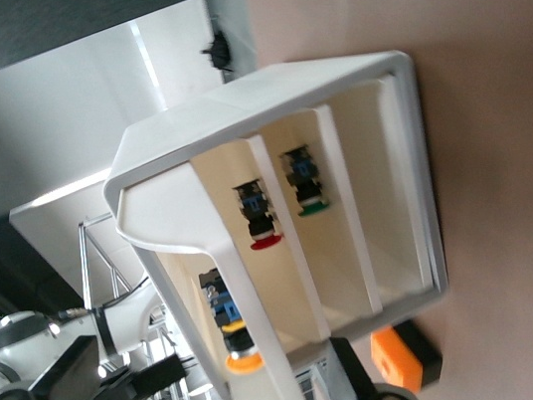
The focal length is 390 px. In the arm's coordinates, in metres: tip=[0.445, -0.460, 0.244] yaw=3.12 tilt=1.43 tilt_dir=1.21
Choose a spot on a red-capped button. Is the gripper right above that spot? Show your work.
Red-capped button: pixel (263, 231)
Spot straight below the gripper: right of the picture
Gap right in the picture ≈ -0.088 m
Gap up in the picture ≈ -0.256 m
Picture right, in the arm's axes = (cos(yaw), sin(yaw)) = (cos(3.12), sin(3.12)) = (-1.000, 0.022)
Picture up, in the arm's axes = (-sin(yaw), cos(yaw)) = (-0.022, -1.000)
Move = gap right × picture right + gap up × picture up = -0.088 × (-1.000, 0.022) + (-0.256) × (-0.022, -1.000) = (0.094, 0.254) m
Target = tip + move = (0.445, -0.460) + (0.094, 0.254) = (0.539, -0.206) m
Distance to move = √(0.094² + 0.254²) = 0.271 m
Lined up (within 0.02 m)? 0.271 ≥ 0.02, so no
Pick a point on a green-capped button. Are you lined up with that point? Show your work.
Green-capped button: pixel (310, 196)
Spot straight below the gripper: right of the picture
Gap right in the picture ≈ -0.103 m
Gap up in the picture ≈ -0.250 m
Picture right, in the arm's axes = (cos(yaw), sin(yaw)) = (cos(3.12), sin(3.12)) = (-1.000, 0.022)
Picture up, in the arm's axes = (-sin(yaw), cos(yaw)) = (-0.022, -1.000)
Move = gap right × picture right + gap up × picture up = -0.103 × (-1.000, 0.022) + (-0.250) × (-0.022, -1.000) = (0.108, 0.248) m
Target = tip + move = (0.445, -0.460) + (0.108, 0.248) = (0.553, -0.212) m
Distance to move = √(0.108² + 0.248²) = 0.270 m
Lined up (within 0.02 m)? 0.270 ≥ 0.02, so no
